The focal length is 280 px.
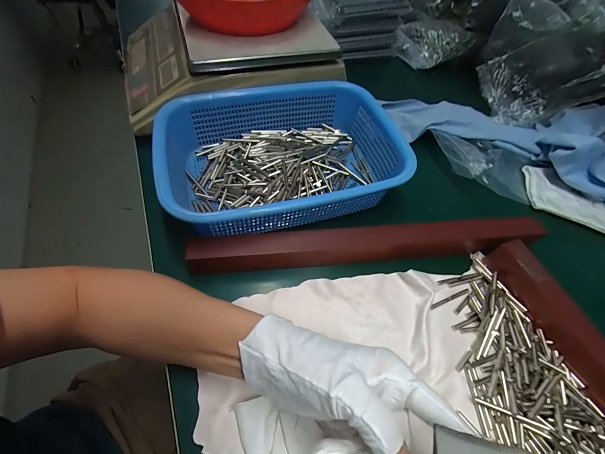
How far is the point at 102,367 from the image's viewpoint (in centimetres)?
41.6

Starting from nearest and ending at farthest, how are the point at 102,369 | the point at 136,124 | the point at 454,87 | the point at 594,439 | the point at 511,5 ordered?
the point at 594,439
the point at 136,124
the point at 102,369
the point at 511,5
the point at 454,87

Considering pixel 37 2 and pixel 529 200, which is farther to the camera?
pixel 37 2

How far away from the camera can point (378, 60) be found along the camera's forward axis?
1.958ft

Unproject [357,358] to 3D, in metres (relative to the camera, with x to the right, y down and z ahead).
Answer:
(0.035, 0.082, 0.174)

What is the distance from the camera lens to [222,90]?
364 mm

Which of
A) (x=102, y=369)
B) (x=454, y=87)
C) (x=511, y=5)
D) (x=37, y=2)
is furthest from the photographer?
(x=37, y=2)

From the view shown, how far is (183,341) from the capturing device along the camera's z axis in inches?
8.42

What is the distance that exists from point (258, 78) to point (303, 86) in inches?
2.41

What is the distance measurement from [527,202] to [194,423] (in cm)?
48.1

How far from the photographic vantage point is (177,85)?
1.177ft

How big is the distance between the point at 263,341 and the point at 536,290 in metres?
0.298

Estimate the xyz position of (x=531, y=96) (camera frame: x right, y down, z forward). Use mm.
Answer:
(386, -220, 467)

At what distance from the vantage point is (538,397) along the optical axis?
241mm

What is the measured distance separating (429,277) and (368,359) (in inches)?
6.51

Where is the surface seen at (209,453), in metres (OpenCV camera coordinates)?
(-0.073, 0.177, 0.218)

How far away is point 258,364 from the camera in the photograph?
18.4 cm

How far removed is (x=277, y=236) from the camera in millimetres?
291

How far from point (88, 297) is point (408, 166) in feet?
1.090

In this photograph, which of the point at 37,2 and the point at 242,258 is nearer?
the point at 242,258

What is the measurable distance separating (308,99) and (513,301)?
35.6 centimetres

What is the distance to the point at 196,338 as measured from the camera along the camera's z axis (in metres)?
0.211

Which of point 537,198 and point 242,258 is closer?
point 242,258
